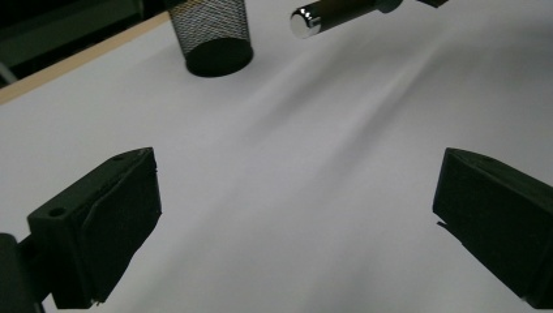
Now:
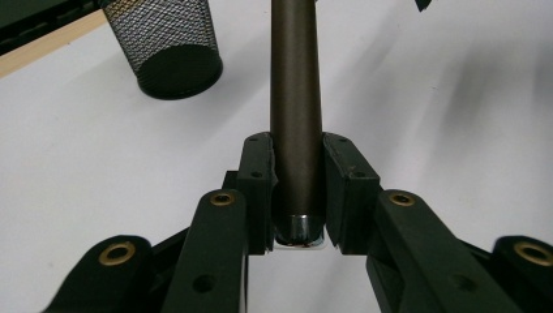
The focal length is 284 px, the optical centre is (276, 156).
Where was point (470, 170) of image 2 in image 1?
[454, 123]
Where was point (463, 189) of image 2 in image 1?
[446, 136]
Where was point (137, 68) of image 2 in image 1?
[187, 54]
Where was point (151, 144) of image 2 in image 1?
[197, 107]
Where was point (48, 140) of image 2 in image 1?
[119, 105]
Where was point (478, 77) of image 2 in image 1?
[470, 57]
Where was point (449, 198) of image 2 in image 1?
[433, 143]
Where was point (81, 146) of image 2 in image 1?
[143, 109]
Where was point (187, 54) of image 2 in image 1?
[226, 39]
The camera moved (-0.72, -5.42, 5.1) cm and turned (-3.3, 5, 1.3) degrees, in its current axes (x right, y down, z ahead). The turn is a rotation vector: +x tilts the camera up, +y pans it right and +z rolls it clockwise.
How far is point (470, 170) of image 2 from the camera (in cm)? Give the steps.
Same point in image 1: (454, 123)
Lens distortion: small
Corrected for the turn = (454, 123) rotated by (3.3, -5, -1.3) degrees = (422, 105)
Shift in y = 105 - 170 = -65 px
Pixels from centre = 105 - 156 = -51 px
Depth = (focal length · move down - pixels from centre · move ahead) / shift = (284 · (-5.42) - (-51) · 5.1) / (-65) = (-1539.28 - (-260.1)) / (-65) = -1279.18 / (-65) = 19.7 cm
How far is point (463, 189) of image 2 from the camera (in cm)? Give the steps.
Same point in image 1: (446, 136)
Lens distortion: small
Corrected for the turn = (446, 136) rotated by (3.3, -5, -1.3) degrees = (414, 117)
Shift in y = 117 - 189 = -72 px
Pixels from centre = 117 - 156 = -39 px
Depth = (focal length · move down - pixels from centre · move ahead) / shift = (284 · (-5.42) - (-39) · 5.1) / (-72) = (-1539.28 - (-198.9)) / (-72) = -1340.38 / (-72) = 18.6 cm
